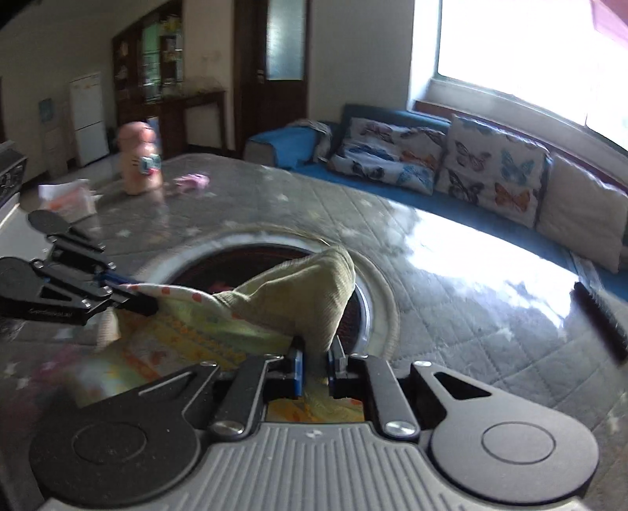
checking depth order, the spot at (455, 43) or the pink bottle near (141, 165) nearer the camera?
The pink bottle near (141, 165), I think.
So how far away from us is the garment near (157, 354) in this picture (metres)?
Looks like 0.187 m.
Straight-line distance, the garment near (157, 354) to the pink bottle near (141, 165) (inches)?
~19.4 in
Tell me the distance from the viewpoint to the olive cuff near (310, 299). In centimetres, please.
Its depth is about 13.1 cm.
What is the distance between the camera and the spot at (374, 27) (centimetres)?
It's about 141.8 cm away.
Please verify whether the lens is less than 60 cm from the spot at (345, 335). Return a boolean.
true
